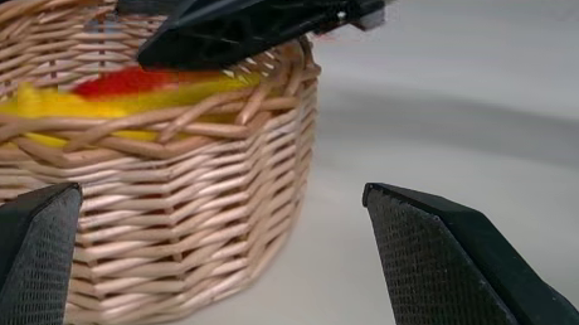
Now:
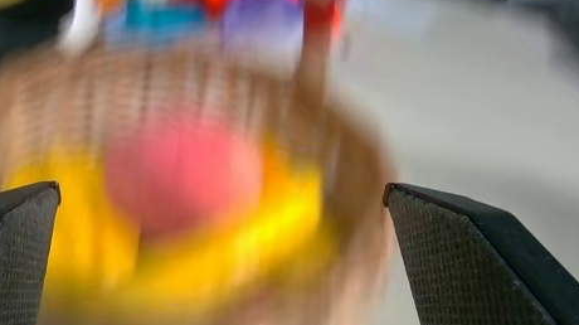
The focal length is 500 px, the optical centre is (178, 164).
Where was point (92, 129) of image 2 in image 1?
[57, 73]
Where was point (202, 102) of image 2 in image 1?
hidden
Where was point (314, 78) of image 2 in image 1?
out of view
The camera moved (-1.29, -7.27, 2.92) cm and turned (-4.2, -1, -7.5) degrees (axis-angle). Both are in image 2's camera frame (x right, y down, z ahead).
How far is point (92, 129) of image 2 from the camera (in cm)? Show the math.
Same point in image 1: (57, 73)
Lens distortion: small
Corrected for the turn = (57, 73) rotated by (4.2, 1, 7.5) degrees = (80, 20)
Disparity in y = 20 - 129 = -109 px
Pixels from centre = 20 - 164 = -144 px
Depth = (focal length × move down - pixels from centre × move ahead) / disparity = (500 × (-7.27) - (-144) × 2.92) / (-109) = (-3635 - (-420.48)) / (-109) = -3214.52 / (-109) = 29.5 cm
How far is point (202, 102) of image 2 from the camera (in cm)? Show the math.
Same point in image 1: hidden, so can't triangulate
Depth by eye ≈ 29.6 cm
